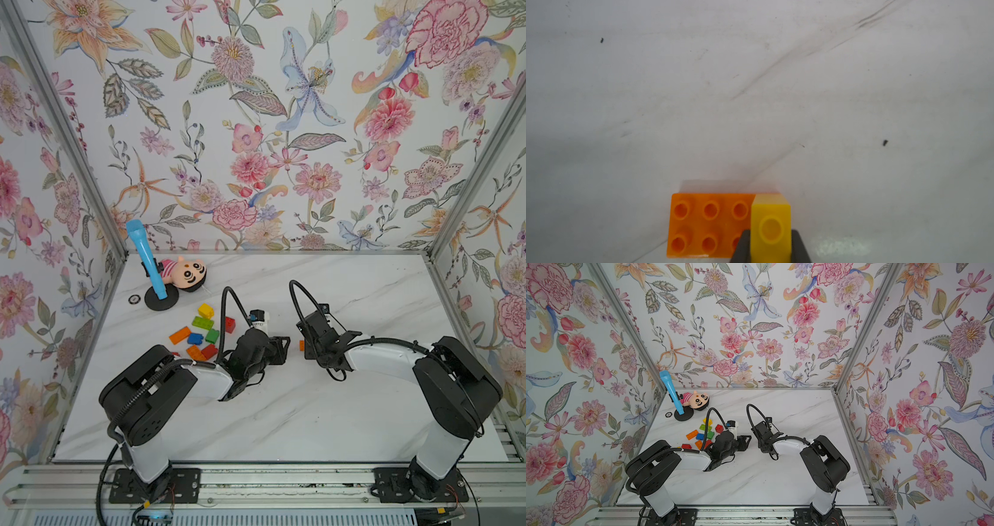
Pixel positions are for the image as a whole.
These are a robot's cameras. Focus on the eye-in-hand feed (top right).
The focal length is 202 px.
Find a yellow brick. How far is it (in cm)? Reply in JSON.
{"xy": [771, 255], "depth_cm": 7.8}
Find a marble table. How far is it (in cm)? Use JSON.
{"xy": [799, 67], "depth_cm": 14.2}
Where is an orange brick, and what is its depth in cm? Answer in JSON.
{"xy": [706, 226], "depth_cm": 10.7}
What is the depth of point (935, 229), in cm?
12.5
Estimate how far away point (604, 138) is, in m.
0.128
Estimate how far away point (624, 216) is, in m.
0.121
